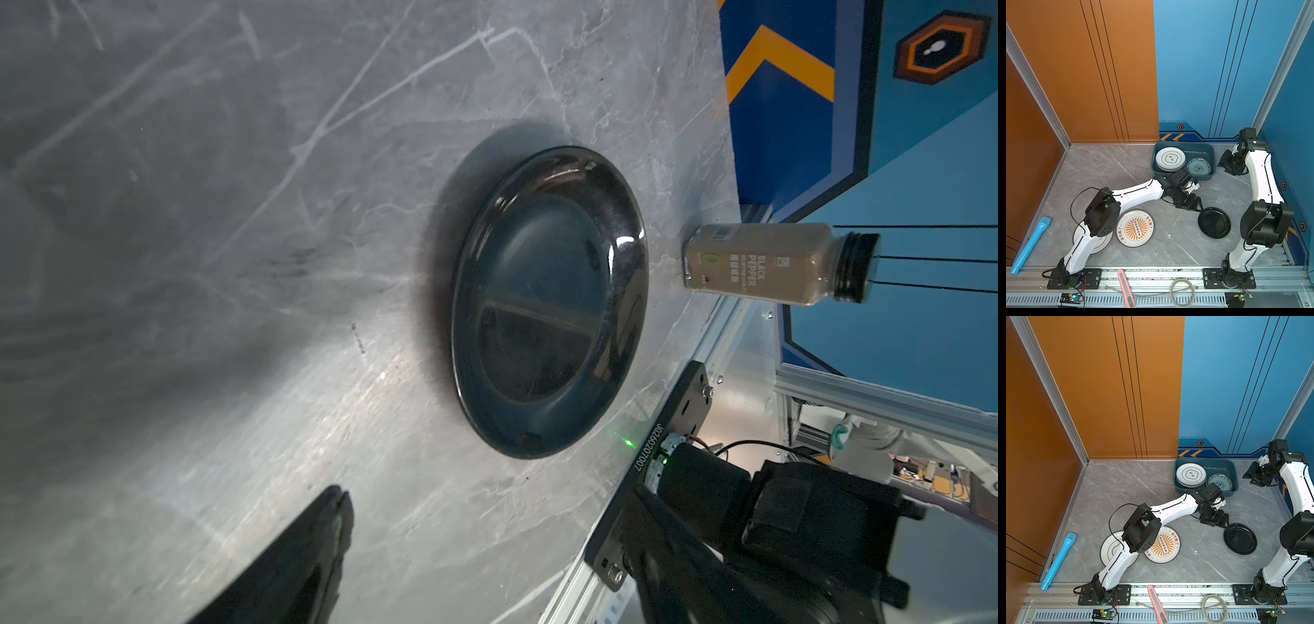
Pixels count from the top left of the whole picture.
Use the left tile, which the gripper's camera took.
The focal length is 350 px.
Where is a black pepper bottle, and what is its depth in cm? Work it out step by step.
Location: (778, 264)
Edge pixels: (779, 224), (779, 303)
Apparent size = 303 − 224 = 79 px
Real size ≈ 5.3 cm
Distance = focal length × real size ÷ apparent size = 350 × 5.3 ÷ 79 = 23.5 cm
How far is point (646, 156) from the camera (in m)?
0.236
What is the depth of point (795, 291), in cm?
24.1
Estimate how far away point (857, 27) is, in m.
0.279
